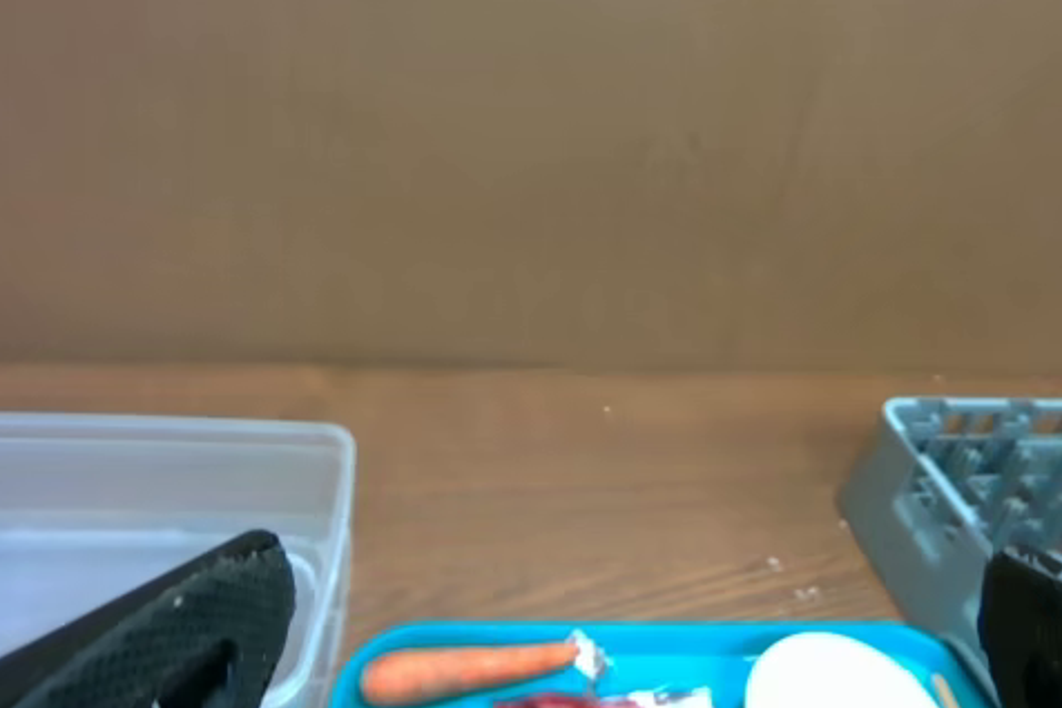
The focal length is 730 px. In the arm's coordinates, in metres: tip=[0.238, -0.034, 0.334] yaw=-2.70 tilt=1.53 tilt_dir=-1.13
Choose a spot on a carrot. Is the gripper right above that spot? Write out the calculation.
Carrot: pixel (409, 677)
Where the gripper would land: below the image
Error right in the image ~ -0.070 m
Error up in the image ~ 0.194 m
Image right, in the arm's axes = (cos(yaw), sin(yaw)) = (cos(-2.70), sin(-2.70)) = (-0.904, -0.427)
Image up, in the arm's axes = (-sin(yaw), cos(yaw)) = (0.427, -0.904)
Move = error right * image right + error up * image up = -0.070 * (-0.904, -0.427) + 0.194 * (0.427, -0.904) = (0.146, -0.145) m
New position = tip + move = (0.238, -0.034) + (0.146, -0.145) = (0.384, -0.179) m
Length of the move = sqrt(0.146**2 + (-0.145)**2) = 0.206 m
Lined up (within 0.02 m)? 0.206 >= 0.02, so no
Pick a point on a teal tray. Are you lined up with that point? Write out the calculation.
Teal tray: pixel (668, 655)
Where the gripper would land: below the image
Error right in the image ~ 0.088 m
Error up in the image ~ 0.248 m
Image right, in the arm's axes = (cos(yaw), sin(yaw)) = (cos(-2.70), sin(-2.70)) = (-0.904, -0.427)
Image up, in the arm's axes = (-sin(yaw), cos(yaw)) = (0.427, -0.904)
Move = error right * image right + error up * image up = 0.088 * (-0.904, -0.427) + 0.248 * (0.427, -0.904) = (0.026, -0.262) m
New position = tip + move = (0.238, -0.034) + (0.026, -0.262) = (0.264, -0.296) m
Length of the move = sqrt(0.026**2 + (-0.262)**2) = 0.263 m
Lined up (within 0.02 m)? 0.263 >= 0.02, so no
